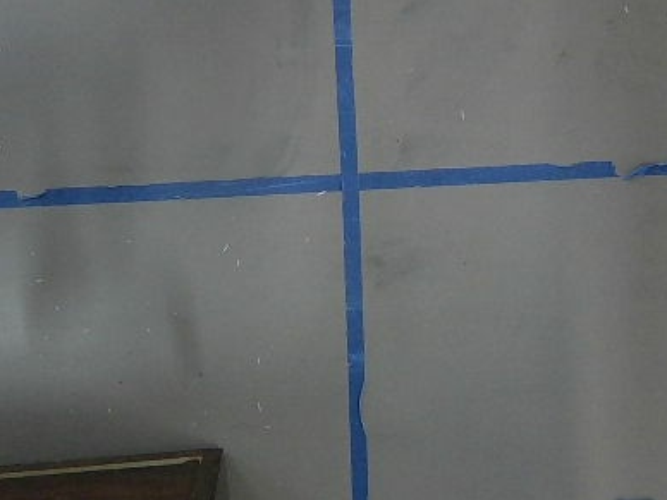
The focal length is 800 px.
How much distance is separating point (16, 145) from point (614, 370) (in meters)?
0.374

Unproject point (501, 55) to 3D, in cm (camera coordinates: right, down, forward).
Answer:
(9.5, -11.0, 45.4)

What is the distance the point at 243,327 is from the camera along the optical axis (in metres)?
0.467

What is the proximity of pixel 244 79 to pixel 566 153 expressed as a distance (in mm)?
189

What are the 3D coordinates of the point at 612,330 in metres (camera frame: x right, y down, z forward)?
(0.166, 0.048, 0.483)

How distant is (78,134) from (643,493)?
0.401 metres

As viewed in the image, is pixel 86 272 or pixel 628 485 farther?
pixel 628 485

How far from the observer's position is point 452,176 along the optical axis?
0.462 meters

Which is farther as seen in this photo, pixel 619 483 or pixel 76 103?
pixel 619 483

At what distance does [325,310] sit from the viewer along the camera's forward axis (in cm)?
46.9

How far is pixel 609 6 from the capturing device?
454 mm

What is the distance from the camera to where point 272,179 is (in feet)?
1.495

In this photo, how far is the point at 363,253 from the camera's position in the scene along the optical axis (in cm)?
46.6

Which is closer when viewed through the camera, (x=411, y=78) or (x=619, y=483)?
(x=411, y=78)

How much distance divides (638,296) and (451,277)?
0.370 ft

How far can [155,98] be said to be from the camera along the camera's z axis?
44.4 cm

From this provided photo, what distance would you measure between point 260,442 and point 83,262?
5.88 inches

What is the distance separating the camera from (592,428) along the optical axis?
0.491 metres

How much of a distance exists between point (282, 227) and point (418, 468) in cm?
16.8

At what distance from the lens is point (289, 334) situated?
470 mm

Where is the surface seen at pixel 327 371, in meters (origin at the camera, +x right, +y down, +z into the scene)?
(-0.004, 0.072, 0.475)
